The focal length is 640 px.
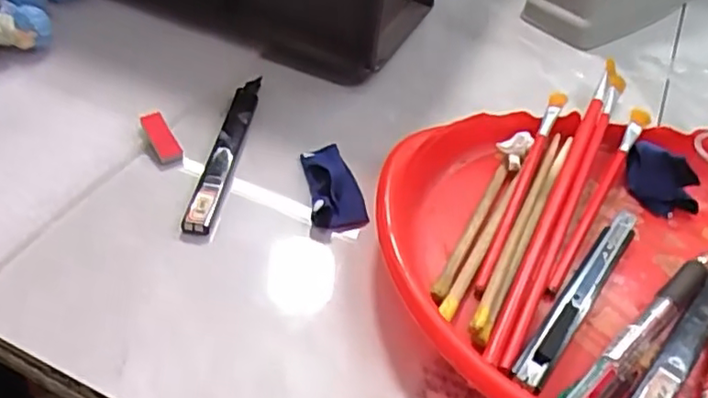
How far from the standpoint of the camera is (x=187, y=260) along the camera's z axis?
331mm

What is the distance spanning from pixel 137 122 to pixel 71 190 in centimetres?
5.8

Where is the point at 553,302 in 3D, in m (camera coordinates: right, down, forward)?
(0.098, 0.050, 0.315)

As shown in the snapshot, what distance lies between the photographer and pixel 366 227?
0.352 meters

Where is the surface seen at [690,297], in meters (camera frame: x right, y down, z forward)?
(0.165, 0.049, 0.317)

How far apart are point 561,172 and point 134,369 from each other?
0.259 m

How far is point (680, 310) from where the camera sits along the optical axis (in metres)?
0.311

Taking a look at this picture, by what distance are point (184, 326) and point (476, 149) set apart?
0.666 feet

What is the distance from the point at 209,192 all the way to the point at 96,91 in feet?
0.438

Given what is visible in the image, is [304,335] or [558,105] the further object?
[558,105]

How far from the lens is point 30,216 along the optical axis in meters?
0.334

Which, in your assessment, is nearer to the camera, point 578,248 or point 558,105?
point 578,248

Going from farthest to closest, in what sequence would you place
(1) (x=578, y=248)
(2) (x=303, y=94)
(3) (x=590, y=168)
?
1. (2) (x=303, y=94)
2. (3) (x=590, y=168)
3. (1) (x=578, y=248)

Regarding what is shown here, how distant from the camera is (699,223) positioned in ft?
1.223

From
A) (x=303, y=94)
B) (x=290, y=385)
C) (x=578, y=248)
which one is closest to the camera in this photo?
(x=290, y=385)

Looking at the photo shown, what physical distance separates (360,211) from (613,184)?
0.503 ft

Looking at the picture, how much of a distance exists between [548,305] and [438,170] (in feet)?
0.347

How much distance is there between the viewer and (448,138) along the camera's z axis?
0.388m

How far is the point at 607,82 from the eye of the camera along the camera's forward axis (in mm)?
438

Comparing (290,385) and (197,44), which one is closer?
(290,385)

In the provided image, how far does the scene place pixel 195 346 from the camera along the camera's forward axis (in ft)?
0.961

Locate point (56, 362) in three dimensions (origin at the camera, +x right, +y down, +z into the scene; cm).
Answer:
(-12.8, 7.0, 27.7)

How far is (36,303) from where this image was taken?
0.301m
